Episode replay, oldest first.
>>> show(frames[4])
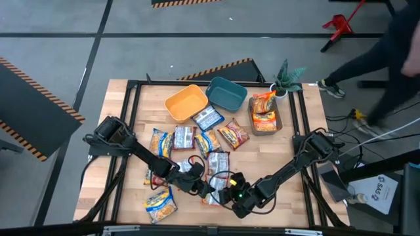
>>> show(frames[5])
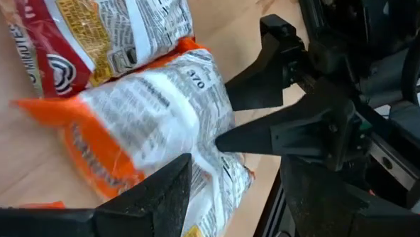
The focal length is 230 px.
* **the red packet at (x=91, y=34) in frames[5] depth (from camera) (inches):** 3.8
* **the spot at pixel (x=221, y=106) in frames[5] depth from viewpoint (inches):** 5.6
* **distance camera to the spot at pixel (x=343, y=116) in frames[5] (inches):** 4.7
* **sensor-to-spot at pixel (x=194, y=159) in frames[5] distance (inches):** 4.9
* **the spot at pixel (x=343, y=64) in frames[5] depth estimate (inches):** 5.7
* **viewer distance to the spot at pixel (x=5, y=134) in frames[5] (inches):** 3.8
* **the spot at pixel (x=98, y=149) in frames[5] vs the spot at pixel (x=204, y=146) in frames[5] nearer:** spot at pixel (x=98, y=149) in frames[5]
